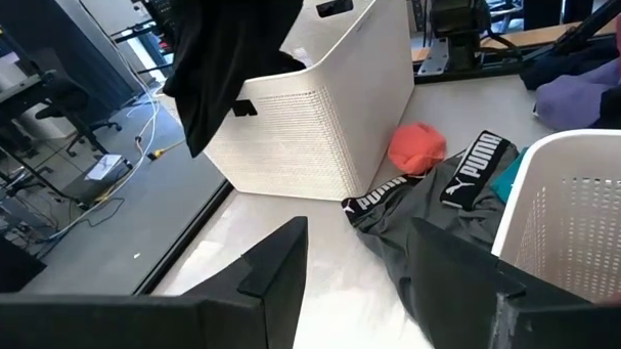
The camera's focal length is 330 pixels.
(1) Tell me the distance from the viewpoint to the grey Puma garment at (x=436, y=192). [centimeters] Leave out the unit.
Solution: 41.5
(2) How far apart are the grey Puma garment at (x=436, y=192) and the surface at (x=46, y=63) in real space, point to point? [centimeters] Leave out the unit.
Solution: 441.7
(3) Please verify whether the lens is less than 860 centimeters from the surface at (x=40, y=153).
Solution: yes
